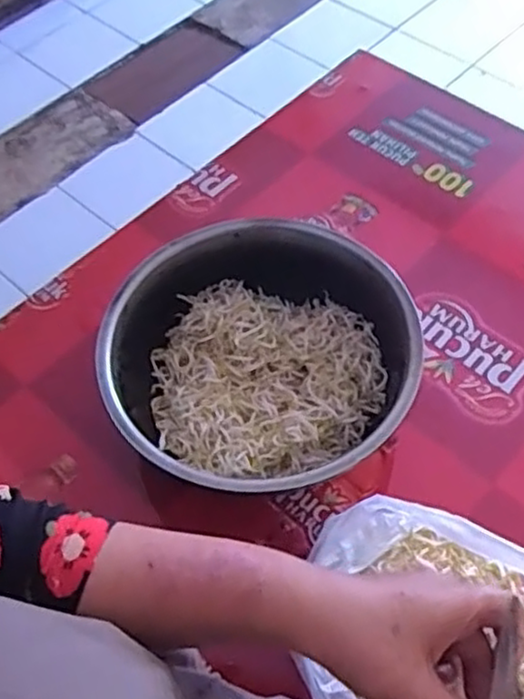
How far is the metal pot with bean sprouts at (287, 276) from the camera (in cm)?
69.4
